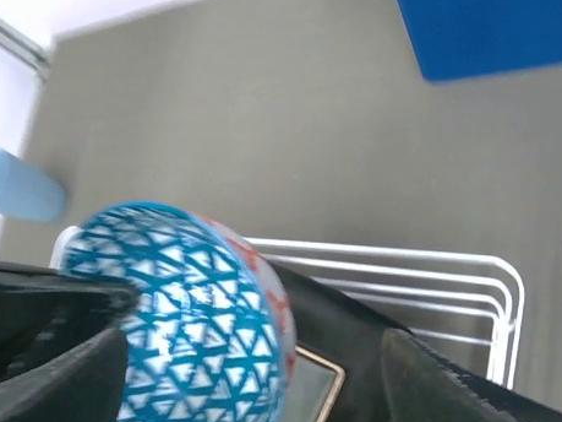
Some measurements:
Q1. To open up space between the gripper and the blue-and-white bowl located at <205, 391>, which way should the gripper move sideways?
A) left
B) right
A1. B

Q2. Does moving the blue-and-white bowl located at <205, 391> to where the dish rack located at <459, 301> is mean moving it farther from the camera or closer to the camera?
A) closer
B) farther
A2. B

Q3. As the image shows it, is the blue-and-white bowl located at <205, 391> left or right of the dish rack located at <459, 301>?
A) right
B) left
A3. B

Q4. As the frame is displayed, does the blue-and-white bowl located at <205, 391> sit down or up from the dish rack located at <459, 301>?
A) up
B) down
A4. B

